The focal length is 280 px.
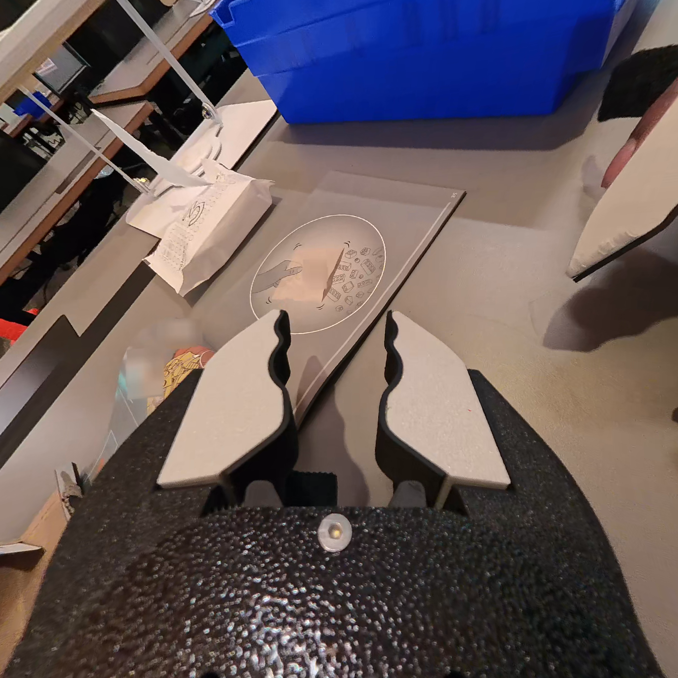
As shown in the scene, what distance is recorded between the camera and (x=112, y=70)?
1583mm

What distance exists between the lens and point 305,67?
9.63 inches

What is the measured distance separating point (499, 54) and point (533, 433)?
0.220 m

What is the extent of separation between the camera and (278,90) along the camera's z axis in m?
0.284

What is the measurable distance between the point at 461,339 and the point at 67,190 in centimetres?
160.1

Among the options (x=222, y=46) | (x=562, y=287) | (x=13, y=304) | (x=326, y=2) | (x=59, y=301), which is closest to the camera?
(x=562, y=287)

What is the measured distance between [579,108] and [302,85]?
0.223m

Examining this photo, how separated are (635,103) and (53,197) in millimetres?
1729

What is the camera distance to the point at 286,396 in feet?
0.264

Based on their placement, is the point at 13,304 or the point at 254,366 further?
the point at 13,304

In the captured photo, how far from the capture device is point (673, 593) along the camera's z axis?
9.1cm

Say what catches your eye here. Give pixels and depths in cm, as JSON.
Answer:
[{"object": "white bag", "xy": [209, 227], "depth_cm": 24.4}, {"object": "grey booklet", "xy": [352, 264], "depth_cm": 19.9}, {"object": "blue bin", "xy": [422, 62], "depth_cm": 19.4}]

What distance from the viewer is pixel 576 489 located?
0.195 ft

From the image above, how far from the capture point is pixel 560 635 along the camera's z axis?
0.128 ft

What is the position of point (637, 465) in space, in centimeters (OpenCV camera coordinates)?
(11.1, 4.7, 10.6)

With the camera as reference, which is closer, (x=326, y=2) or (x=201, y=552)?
(x=201, y=552)

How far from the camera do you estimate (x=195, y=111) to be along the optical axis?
5.267 feet

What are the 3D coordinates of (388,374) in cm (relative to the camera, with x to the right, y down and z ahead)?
(1.8, 1.3, 10.5)
